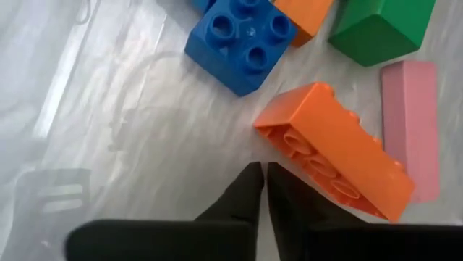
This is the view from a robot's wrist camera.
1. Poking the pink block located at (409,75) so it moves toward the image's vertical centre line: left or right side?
Right
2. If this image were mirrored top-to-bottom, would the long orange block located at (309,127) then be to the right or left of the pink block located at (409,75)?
Left
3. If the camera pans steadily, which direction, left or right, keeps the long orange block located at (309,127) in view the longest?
Right
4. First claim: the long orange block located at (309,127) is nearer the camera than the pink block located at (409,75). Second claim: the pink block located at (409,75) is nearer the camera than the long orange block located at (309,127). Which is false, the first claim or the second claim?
The second claim
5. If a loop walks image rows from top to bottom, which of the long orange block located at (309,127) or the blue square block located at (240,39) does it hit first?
The blue square block
